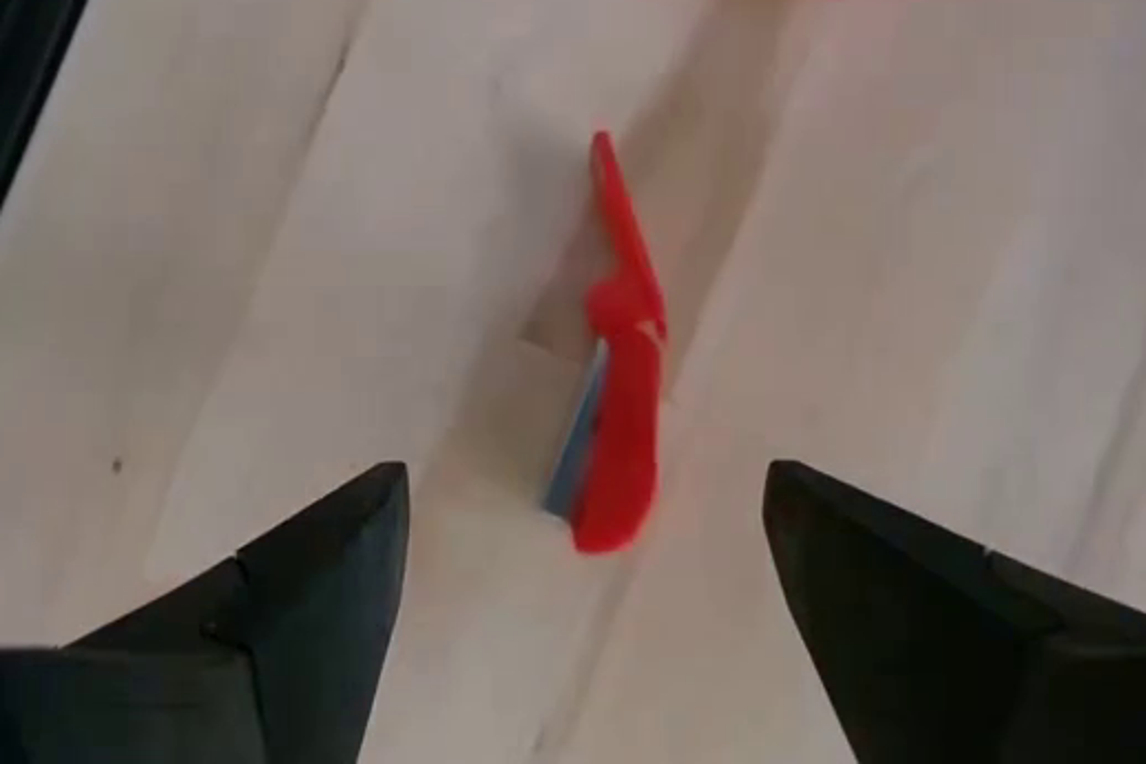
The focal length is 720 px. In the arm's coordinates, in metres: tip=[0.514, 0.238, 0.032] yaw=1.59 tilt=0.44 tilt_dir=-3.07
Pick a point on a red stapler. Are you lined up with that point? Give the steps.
Red stapler: pixel (616, 355)
Spot straight below the gripper: (595, 477)
Error right in the image ≈ 0.003 m
Error up in the image ≈ 0.021 m
Image right, in the arm's axes = (cos(yaw), sin(yaw)) = (cos(1.59), sin(1.59)) = (-0.019, 1.000)
Image up, in the arm's axes = (-sin(yaw), cos(yaw)) = (-1.000, -0.019)
Move = error right × image right + error up × image up = 0.003 × (-0.019, 1.000) + 0.021 × (-1.000, -0.019) = (-0.021, 0.003) m
Goal = tip + move = (0.514, 0.238) + (-0.021, 0.003) = (0.493, 0.241) m
Distance to move = √((-0.021)² + 0.003²) = 0.021 m
Lined up (within 0.02 m)? 0.021 ≥ 0.02, so no
